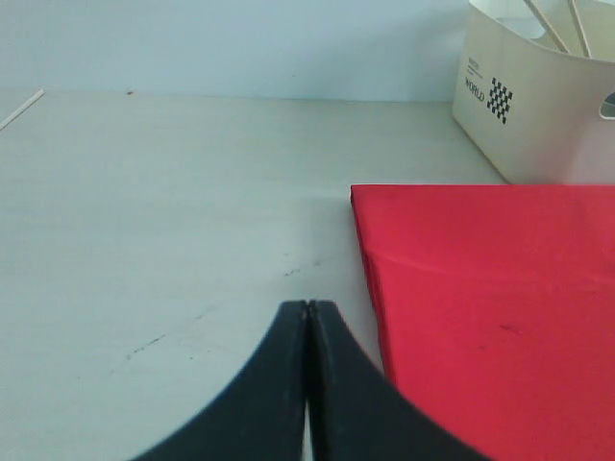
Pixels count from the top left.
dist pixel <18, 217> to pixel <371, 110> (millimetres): 427
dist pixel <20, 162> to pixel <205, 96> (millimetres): 248
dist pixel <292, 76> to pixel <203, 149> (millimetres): 182
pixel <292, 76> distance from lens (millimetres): 639
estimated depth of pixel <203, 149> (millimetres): 535
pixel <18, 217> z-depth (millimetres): 424
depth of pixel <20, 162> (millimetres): 500
